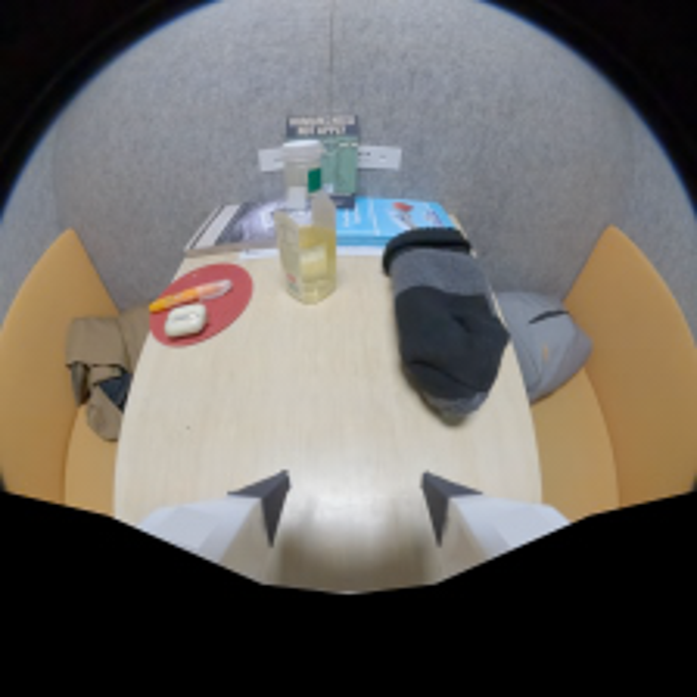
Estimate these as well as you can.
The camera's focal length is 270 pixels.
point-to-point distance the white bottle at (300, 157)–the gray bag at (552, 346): 0.591 meters
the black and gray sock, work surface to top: 0.074 meters
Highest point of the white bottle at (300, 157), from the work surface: 0.199 meters
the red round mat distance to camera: 0.340 meters
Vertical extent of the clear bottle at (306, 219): 0.196 meters
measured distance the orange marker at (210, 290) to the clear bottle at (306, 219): 0.183 meters
